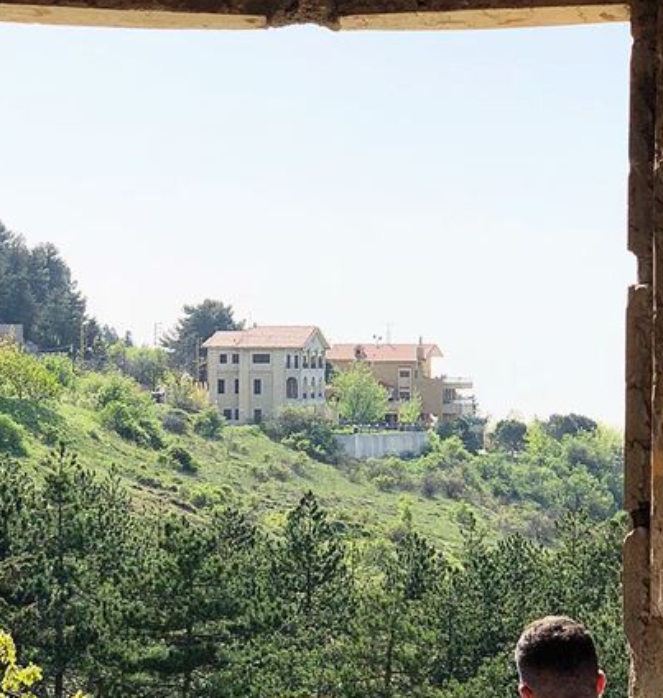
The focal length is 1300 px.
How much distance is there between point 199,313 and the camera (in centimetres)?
6662

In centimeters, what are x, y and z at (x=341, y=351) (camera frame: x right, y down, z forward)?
(50, 13, 6701)

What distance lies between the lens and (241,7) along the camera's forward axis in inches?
142

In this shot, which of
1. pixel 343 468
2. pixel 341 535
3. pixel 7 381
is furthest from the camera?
pixel 343 468

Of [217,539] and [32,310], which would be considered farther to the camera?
[32,310]

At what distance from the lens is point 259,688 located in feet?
48.9

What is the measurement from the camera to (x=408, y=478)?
48.0m

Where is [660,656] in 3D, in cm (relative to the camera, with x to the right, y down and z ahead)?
(85, 79, 339)

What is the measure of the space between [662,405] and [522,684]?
1.56 metres

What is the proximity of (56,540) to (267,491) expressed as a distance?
2499 centimetres

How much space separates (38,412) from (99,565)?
22.3 m

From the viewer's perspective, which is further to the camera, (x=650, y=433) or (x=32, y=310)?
(x=32, y=310)

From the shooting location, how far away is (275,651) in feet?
51.3

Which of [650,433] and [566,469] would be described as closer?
[650,433]

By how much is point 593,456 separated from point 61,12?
5336cm

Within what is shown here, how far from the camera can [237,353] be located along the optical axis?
59097mm

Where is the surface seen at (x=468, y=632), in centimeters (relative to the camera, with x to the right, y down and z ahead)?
(182, 380, 1749)

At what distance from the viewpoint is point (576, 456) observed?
5529cm

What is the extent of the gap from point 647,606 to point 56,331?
5613cm

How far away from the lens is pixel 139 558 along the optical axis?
1745 centimetres

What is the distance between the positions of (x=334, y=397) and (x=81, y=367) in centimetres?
1249

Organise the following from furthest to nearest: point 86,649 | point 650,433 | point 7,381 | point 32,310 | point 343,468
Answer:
point 32,310
point 343,468
point 7,381
point 86,649
point 650,433

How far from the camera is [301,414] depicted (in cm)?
5385
